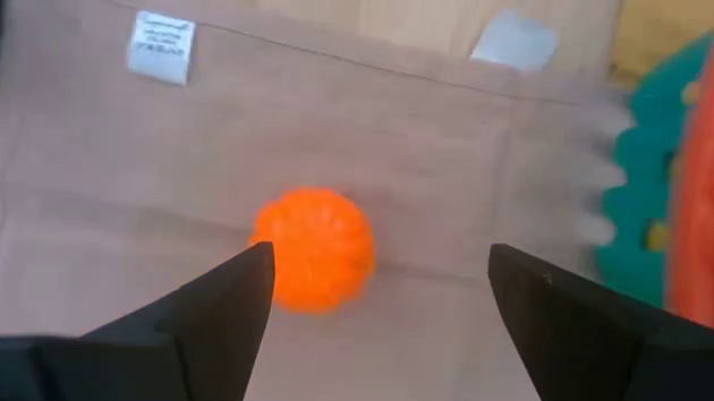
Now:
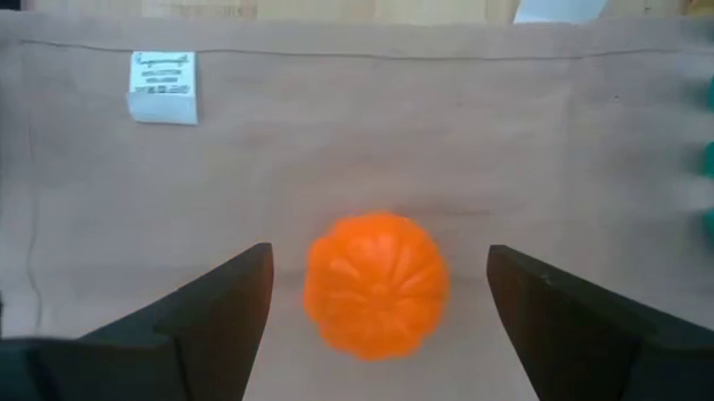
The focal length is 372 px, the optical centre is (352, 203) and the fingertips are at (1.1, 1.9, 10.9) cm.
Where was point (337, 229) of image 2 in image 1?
[286, 198]
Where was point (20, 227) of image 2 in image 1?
out of view
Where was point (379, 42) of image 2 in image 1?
[359, 50]
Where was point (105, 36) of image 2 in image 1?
out of view
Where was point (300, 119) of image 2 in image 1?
[277, 100]
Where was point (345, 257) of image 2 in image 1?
[286, 221]
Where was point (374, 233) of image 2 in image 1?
[316, 206]
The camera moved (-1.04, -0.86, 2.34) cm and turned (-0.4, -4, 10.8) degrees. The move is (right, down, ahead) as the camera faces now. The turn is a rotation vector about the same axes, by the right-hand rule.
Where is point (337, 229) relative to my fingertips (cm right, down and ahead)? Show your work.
Match in image 1: (286, 198)
Lens distortion: small
With the camera's turn undone = (286, 198) rotated by (0.4, 4, -10.8) degrees = (312, 205)
Shift in x = 312 - 337 = -25 px
Pixels from centre = 312 - 352 = -40 px
Depth = (focal length · move right - pixels from centre · move ahead) / shift = (372 · (-1.04) - (-40) · 2.34) / (-25) = (-386.88 - (-93.6)) / (-25) = -293.28 / (-25) = 11.7 cm
Right of the camera = (x - centre x) · depth / focal length = (337 - 352) · 11.7 / 372 = -0.5 cm
Down from the camera = (y - centre y) · depth / focal length = (229 - 203) · 11.7 / 372 = 0.8 cm
From the fingertips = (right, down, depth) - fingertips = (-0.5, 0.8, 11.7) - (1.1, 1.9, 10.9) = (-1.6, -1.1, 0.8) cm
Between the fingers? maybe
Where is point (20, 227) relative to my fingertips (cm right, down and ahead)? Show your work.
Match in image 1: out of view, so can't triangulate
Estimated depth ≈ 14.4 cm
Right of the camera ≈ -13.0 cm
Down from the camera ≈ 0.9 cm
From the fingertips = (right, down, depth) - fingertips = (-13.0, 0.9, 14.4) - (1.1, 1.9, 10.9) = (-14.1, -1.0, 3.5) cm
Between the fingers? no
